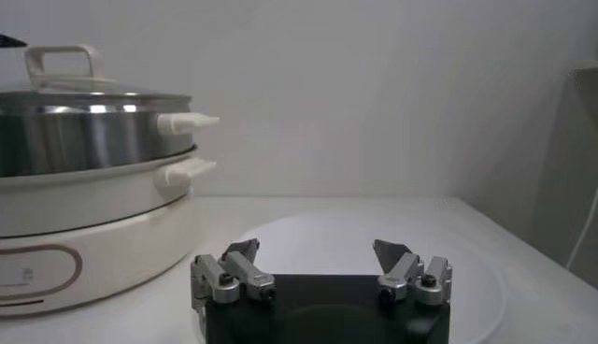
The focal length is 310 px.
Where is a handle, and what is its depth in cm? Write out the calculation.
Pixel: (35, 51)
Endpoints: (26, 64), (102, 62)
Span in pixels = sqrt((102 - 26)^2 + (64 - 62)^2) = 76 px
Actual span ≈ 8.7 cm
Depth = focal length * actual span / span in pixels = 310 * 8.7 / 76 = 35.5 cm
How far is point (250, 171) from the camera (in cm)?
71.4
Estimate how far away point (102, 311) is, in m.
0.320
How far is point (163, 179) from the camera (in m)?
0.357
